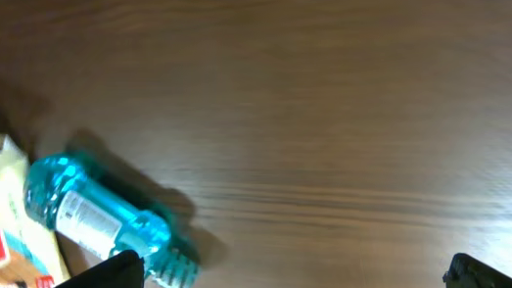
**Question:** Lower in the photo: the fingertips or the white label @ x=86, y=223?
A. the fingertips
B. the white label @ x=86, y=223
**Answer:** A

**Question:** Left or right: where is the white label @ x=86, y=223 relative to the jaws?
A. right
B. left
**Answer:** B

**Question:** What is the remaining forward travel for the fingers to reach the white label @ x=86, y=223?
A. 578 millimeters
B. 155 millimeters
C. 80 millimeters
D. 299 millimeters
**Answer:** B

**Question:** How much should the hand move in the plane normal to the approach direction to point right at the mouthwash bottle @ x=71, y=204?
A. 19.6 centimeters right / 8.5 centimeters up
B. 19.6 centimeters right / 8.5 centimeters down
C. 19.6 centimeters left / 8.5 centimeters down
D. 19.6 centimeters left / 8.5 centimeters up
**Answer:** C

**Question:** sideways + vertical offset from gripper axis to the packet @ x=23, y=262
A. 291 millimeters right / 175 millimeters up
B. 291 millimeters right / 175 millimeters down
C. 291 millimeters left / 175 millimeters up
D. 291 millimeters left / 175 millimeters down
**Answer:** D

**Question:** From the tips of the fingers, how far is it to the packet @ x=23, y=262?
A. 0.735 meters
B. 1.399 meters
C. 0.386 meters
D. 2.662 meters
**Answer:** C

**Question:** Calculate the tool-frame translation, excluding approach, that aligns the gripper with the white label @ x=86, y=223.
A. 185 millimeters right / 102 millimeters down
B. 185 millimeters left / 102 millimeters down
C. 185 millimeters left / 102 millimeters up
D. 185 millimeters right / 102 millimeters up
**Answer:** B

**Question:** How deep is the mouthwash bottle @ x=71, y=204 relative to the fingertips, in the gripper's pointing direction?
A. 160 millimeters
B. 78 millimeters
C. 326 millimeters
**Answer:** A

